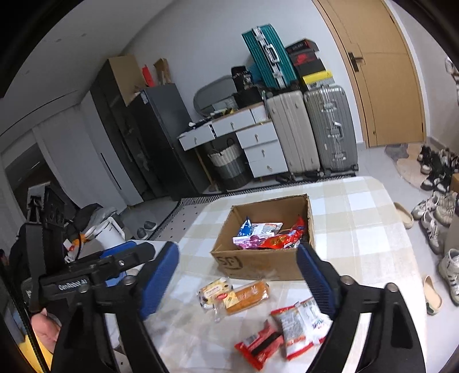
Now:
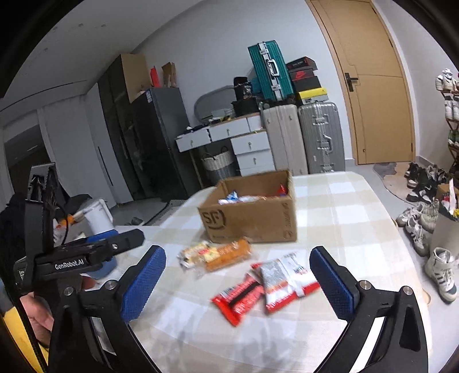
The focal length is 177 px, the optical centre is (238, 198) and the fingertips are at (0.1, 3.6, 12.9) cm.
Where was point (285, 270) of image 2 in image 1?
[304, 324]
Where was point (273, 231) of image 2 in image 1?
[292, 273]
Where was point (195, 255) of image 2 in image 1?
[214, 296]
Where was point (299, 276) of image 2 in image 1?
[317, 330]
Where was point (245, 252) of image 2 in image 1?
[264, 296]
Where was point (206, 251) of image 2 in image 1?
[225, 296]
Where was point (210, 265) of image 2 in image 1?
[230, 310]
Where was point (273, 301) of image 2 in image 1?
[292, 350]
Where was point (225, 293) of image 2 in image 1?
[247, 341]
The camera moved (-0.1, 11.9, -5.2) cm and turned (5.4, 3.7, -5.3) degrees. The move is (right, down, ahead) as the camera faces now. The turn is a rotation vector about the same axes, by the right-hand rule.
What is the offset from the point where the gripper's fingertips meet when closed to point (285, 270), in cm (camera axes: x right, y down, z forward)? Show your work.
Same point in image 1: (304, 324)
Lens distortion: too large to triangulate
Estimated depth ≈ 25.4 cm
Right of the camera ≈ 7.4 cm
Down from the camera ≈ 11.3 cm
Offset = (right, down, depth) - fingertips = (7.4, 11.3, 25.4) - (0.1, 3.6, 12.9) = (7.3, 7.7, 12.5) cm
Between the fingers? no
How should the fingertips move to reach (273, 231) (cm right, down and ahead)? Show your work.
Same point in image 1: (292, 273)
Lens distortion: too large to triangulate
Estimated depth ≈ 36.5 cm
Right of the camera ≈ 7.5 cm
Down from the camera ≈ 7.1 cm
Offset = (right, down, depth) - fingertips = (7.5, 7.1, 36.5) - (0.1, 3.6, 12.9) = (7.4, 3.5, 23.6) cm
Between the fingers? no
